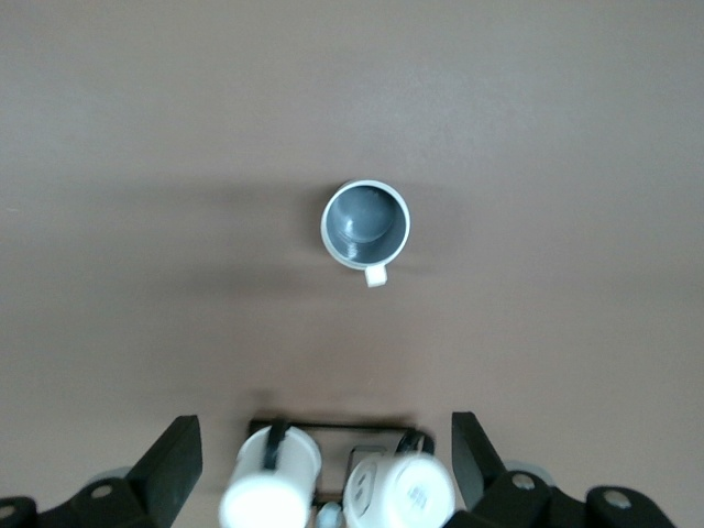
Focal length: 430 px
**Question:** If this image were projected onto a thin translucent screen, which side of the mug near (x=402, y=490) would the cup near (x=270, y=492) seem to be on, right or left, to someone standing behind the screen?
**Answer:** Right

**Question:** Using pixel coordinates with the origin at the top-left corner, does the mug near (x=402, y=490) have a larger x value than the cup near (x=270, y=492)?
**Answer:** Yes

